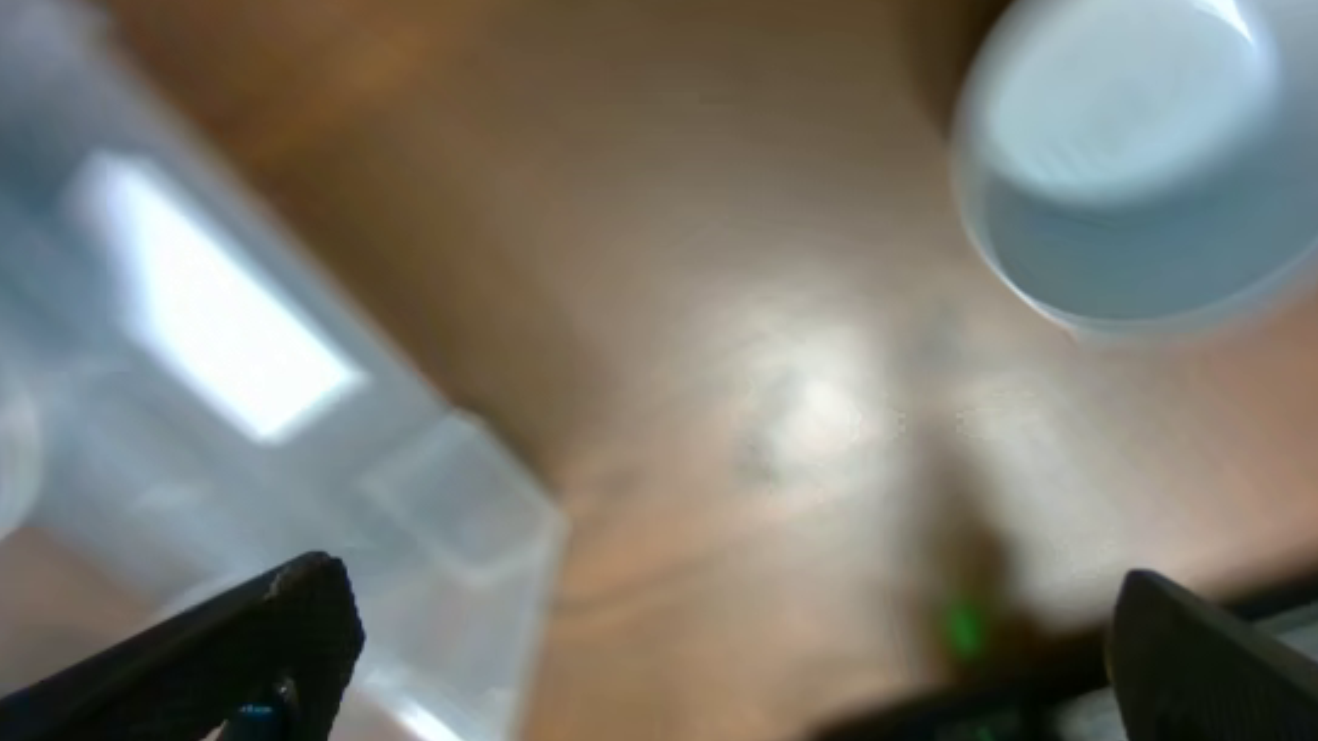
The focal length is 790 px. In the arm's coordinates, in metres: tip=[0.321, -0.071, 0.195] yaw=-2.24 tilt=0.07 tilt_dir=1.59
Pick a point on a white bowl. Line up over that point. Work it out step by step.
White bowl: at (1190, 100)
Spot straight below the gripper: (757, 169)
Offset right in the picture: about 0.141 m
Offset up in the picture: about 0.026 m
Picture right, in the arm's axes = (cos(yaw), sin(yaw)) = (cos(-2.24), sin(-2.24)) = (-0.620, -0.784)
Picture up, in the arm's axes = (-sin(yaw), cos(yaw)) = (0.784, -0.620)
Move = offset right * picture right + offset up * picture up = 0.141 * (-0.620, -0.784) + 0.026 * (0.784, -0.620) = (-0.067, -0.127) m
New position = tip + move = (0.321, -0.071) + (-0.067, -0.127) = (0.254, -0.198) m
Length of the move = sqrt((-0.067)^2 + (-0.127)^2) = 0.144 m
Lined up to begin with (within 0.02 m)? 0.144 >= 0.02, so no
